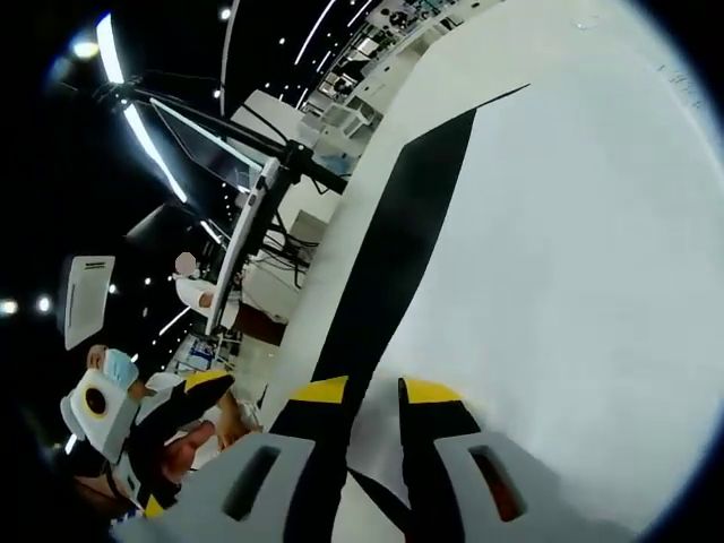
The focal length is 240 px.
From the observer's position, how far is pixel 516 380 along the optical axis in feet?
0.236

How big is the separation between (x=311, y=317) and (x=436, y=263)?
18.6 centimetres

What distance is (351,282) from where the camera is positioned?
22.7cm

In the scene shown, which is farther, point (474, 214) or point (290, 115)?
point (290, 115)

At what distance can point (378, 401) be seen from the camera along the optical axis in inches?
5.11

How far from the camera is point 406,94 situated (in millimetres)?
391

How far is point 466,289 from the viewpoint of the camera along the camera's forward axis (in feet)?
0.373

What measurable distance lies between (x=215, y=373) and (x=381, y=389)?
0.129 m

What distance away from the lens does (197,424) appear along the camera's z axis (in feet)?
0.464

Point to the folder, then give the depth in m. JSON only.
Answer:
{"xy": [419, 216], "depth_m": 0.177}

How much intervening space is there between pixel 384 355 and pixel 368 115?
3.096 meters

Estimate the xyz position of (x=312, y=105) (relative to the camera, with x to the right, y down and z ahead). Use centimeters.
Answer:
(-123.6, -362.7, 401.3)

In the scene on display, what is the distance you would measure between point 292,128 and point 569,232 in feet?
14.880

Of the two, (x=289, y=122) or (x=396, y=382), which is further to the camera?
(x=289, y=122)

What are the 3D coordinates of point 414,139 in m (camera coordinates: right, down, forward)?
(0.052, -0.164, 0.250)

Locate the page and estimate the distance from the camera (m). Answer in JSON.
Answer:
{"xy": [566, 284], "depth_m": 0.069}

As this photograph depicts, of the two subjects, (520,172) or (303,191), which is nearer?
(520,172)

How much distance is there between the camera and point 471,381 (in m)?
0.089

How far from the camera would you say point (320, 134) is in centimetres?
300.7
